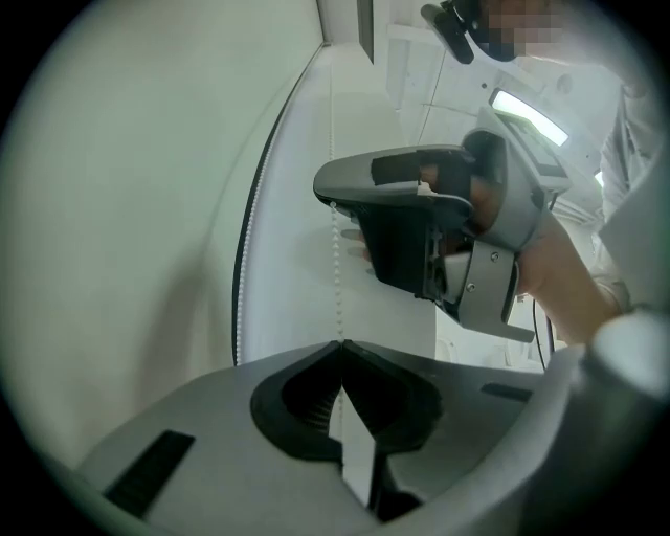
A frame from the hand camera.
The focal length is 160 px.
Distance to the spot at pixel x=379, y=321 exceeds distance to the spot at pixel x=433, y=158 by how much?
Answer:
55 mm
